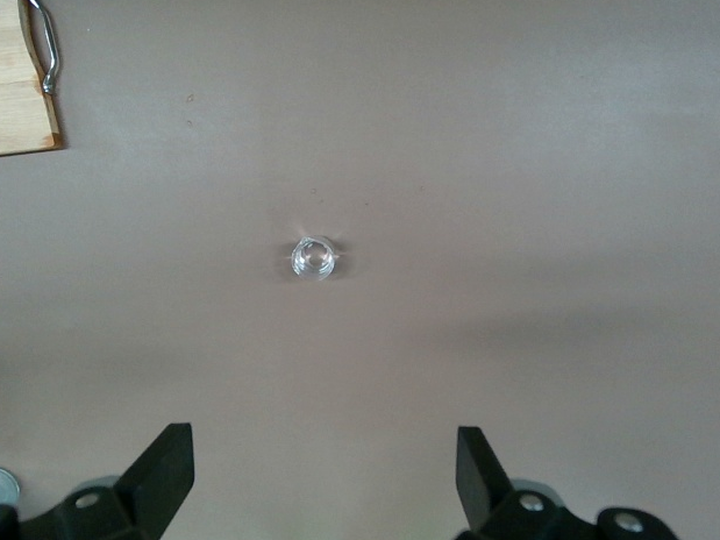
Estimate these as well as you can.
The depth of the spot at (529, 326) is 23.3 inches.
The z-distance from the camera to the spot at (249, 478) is 25.0 inches.
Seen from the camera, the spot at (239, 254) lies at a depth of 22.4 inches.
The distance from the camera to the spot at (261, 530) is 25.7 inches.
